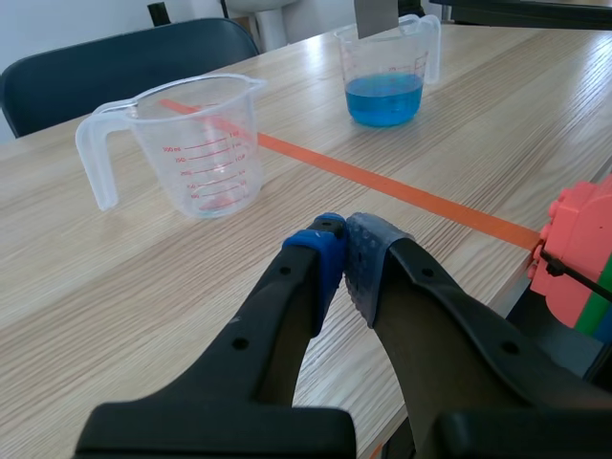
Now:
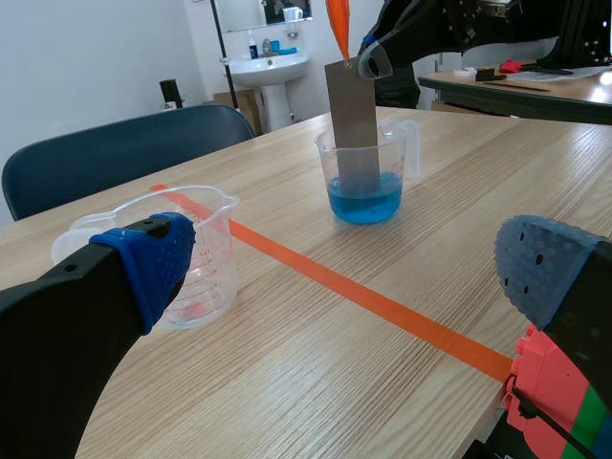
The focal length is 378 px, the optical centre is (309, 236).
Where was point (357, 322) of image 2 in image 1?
[384, 207]
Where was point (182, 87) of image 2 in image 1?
[171, 11]
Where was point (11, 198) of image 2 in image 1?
[10, 114]
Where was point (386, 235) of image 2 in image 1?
[406, 135]
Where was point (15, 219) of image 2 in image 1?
[17, 136]
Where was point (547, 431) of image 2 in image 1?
[573, 286]
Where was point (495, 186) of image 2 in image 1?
[516, 91]
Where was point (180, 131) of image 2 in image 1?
[180, 47]
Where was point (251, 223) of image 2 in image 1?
[266, 129]
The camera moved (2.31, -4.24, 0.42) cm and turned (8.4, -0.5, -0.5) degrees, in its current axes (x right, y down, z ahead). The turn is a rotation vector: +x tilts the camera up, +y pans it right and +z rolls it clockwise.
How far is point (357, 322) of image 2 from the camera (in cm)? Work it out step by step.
Same point in image 1: (384, 207)
Lens distortion: small
Without the rotation = (384, 207) rotated by (-8.4, 0.5, 0.5) degrees = (387, 263)
Disparity in y = 263 - 322 = -59 px
Pixels from centre = 263 - 236 = 27 px
Depth = (focal length * move down - pixels from centre * move ahead) / disparity = (378 * (-4.24) - 27 * 0.42) / (-59) = (-1602.72 - 11.34) / (-59) = -1614.06 / (-59) = 27.4 cm
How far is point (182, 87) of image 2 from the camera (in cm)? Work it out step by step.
Same point in image 1: (171, 11)
Lens distortion: small
Without the rotation = (171, 11) rotated by (-8.4, 0.5, 0.5) degrees = (186, 80)
Disparity in y = 80 - 87 = -7 px, too small to triangulate
Depth: about 252.5 cm
